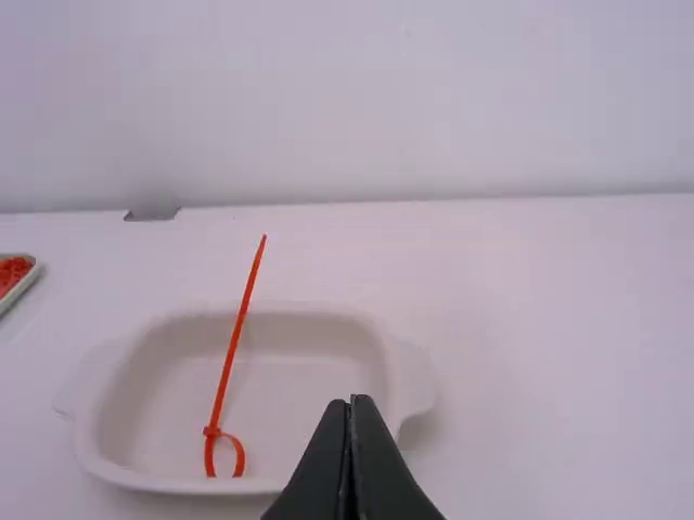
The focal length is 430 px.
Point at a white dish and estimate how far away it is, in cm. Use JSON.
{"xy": [138, 398], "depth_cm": 29.5}
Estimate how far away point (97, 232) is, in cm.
51.1
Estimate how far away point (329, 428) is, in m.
0.076
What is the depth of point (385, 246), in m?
0.475
